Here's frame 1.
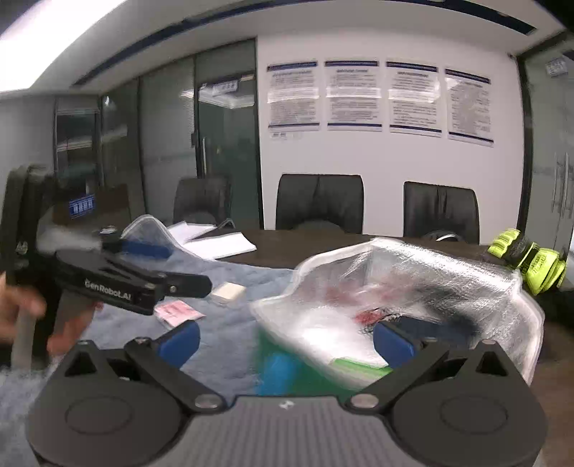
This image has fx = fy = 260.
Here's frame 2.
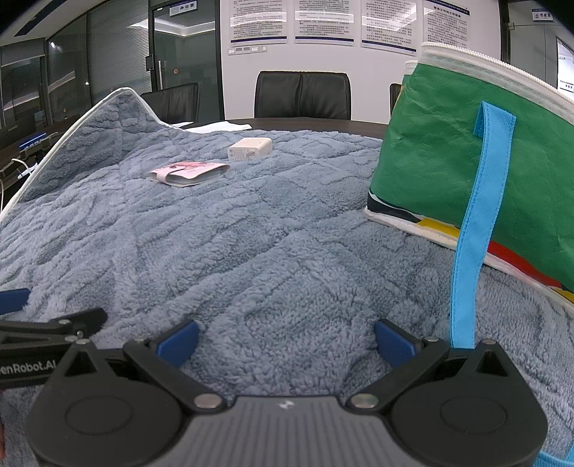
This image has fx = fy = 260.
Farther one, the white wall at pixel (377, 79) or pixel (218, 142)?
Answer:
The white wall at pixel (377, 79)
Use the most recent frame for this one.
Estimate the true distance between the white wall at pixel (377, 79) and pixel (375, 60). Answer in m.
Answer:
0.2 m
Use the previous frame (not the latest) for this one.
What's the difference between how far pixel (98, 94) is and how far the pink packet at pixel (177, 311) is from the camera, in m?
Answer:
2.5 m
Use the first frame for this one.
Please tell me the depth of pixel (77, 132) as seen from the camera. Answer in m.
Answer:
2.8 m
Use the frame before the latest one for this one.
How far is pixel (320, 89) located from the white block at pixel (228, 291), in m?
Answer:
2.7 m
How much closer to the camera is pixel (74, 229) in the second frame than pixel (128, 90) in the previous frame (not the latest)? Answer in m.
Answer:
2.8 m
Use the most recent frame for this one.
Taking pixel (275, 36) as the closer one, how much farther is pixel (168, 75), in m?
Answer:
0.3 m
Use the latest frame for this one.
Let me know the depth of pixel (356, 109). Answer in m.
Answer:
2.4 m
